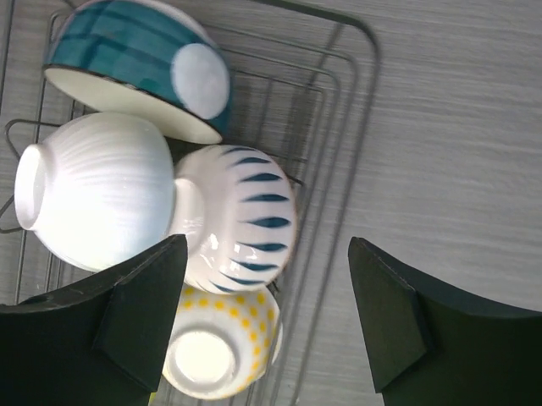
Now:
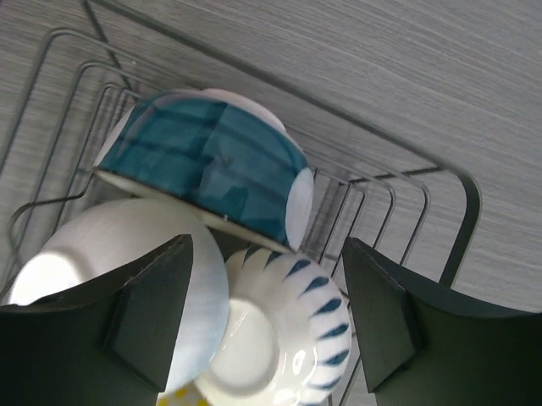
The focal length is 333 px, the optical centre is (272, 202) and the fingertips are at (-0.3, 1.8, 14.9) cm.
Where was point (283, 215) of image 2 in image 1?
[167, 76]
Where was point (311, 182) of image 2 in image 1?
[205, 59]
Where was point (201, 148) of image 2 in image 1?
[89, 29]
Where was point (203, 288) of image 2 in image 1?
[144, 165]
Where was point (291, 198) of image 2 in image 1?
[180, 65]
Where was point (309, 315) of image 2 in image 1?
[235, 181]
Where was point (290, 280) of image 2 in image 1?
[222, 158]
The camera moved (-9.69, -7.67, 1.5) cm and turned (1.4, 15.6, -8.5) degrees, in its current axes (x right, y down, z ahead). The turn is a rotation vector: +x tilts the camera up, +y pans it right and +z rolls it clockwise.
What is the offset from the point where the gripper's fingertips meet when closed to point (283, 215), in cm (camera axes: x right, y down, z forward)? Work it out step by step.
In image 1: (167, 76)
Lens distortion: small
Corrected for the turn = (167, 76) rotated by (-1.4, -15.6, 8.5) degrees = (80, 47)
Parallax in x = 80 - 283 = -203 px
Pixels from centre = 80 - 272 = -192 px
Depth = (focal length × move right - pixels from centre × move ahead) / parallax = (333 × (-9.69) - (-192) × 1.5) / (-203) = (-3226.77 - (-288)) / (-203) = -2938.77 / (-203) = 14.5 cm
Right of the camera = (x - centre x) × depth / focal length = (283 - 272) × 14.5 / 333 = 0.5 cm
Down from the camera = (y - centre y) × depth / focal length = (215 - 202) × 14.5 / 333 = 0.6 cm
From the fingertips = (right, down, depth) - fingertips = (0.5, 0.6, 14.5) - (-0.3, 1.8, 14.9) = (0.8, -1.2, -0.4) cm
Between the fingers? maybe
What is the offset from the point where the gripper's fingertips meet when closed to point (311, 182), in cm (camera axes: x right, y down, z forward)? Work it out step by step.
In image 1: (205, 59)
Lens distortion: small
Corrected for the turn = (205, 59) rotated by (-1.4, -15.6, 8.5) degrees = (129, 40)
Parallax in x = 129 - 311 = -182 px
Pixels from centre = 129 - 272 = -143 px
Depth = (focal length × move right - pixels from centre × move ahead) / parallax = (333 × (-9.69) - (-143) × 1.5) / (-182) = (-3226.77 - (-214.5)) / (-182) = -3012.27 / (-182) = 16.6 cm
Right of the camera = (x - centre x) × depth / focal length = (311 - 272) × 16.6 / 333 = 1.9 cm
Down from the camera = (y - centre y) × depth / focal length = (182 - 202) × 16.6 / 333 = -1.0 cm
From the fingertips = (right, down, depth) - fingertips = (1.9, -1.0, 16.6) - (-0.3, 1.8, 14.9) = (2.2, -2.8, 1.7) cm
Between the fingers? no
